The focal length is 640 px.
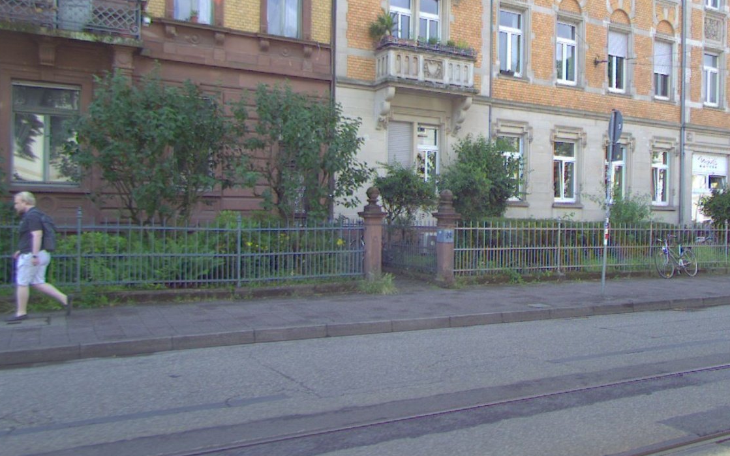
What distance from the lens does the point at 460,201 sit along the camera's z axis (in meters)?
13.8

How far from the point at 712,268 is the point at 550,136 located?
7328 millimetres

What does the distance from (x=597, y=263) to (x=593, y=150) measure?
26.0 ft

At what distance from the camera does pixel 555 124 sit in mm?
21797

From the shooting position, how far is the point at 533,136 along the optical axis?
21.4m

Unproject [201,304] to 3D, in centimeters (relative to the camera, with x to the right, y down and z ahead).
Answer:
(-248, 112, 1015)

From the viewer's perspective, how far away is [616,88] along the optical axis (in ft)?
75.1

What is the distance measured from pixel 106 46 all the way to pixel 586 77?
51.1ft

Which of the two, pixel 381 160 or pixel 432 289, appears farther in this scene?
pixel 381 160

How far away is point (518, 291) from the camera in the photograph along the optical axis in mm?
11641

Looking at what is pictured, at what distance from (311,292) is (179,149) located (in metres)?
4.66

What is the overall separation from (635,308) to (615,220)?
5259mm

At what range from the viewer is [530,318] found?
9.95 metres

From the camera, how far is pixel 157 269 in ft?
35.0

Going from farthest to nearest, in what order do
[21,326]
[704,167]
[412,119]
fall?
[704,167]
[412,119]
[21,326]

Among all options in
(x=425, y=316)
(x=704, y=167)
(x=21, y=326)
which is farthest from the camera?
(x=704, y=167)

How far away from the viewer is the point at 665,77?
2444 centimetres

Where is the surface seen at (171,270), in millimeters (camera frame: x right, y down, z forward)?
(-3141, 663, 10911)

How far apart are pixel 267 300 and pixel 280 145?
154 inches

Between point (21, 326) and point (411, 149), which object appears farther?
point (411, 149)

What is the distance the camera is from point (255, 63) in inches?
675

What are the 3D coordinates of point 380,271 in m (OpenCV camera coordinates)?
(0.30, 0.79, 12.08)
